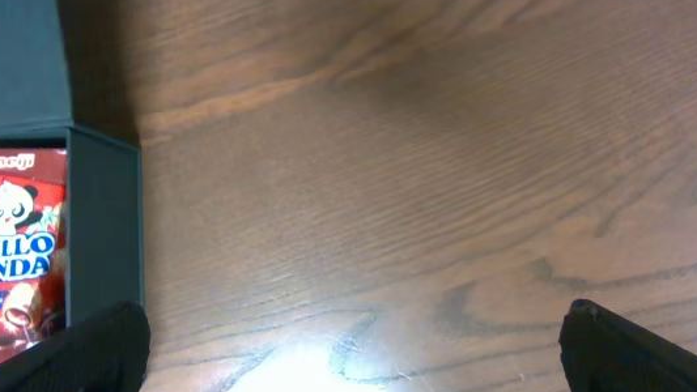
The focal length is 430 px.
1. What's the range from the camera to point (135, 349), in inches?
3.6
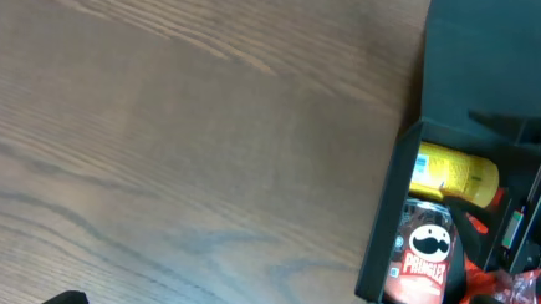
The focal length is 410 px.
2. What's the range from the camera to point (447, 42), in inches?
18.7
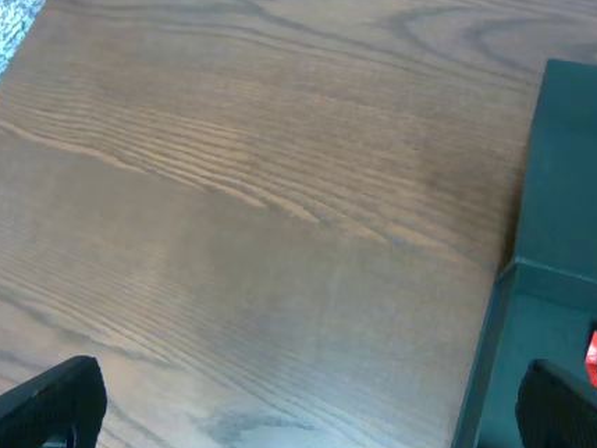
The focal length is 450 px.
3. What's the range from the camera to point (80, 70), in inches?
23.9
